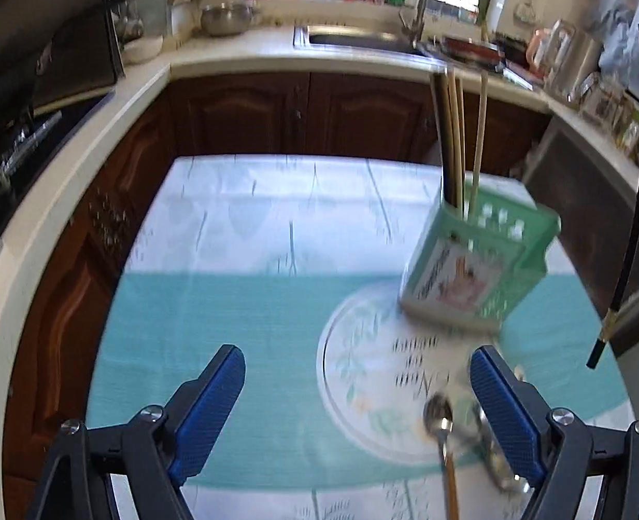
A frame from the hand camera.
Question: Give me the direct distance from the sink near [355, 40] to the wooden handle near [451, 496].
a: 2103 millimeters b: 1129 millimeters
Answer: b: 1129 millimeters

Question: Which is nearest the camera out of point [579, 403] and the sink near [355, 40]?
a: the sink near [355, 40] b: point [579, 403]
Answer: b: point [579, 403]

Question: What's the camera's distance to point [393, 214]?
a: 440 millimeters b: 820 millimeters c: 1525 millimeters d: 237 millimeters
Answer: a: 440 millimeters

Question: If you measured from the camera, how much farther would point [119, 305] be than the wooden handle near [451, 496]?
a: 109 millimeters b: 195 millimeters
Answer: a: 109 millimeters

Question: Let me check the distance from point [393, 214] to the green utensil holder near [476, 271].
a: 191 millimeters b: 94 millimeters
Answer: a: 191 millimeters

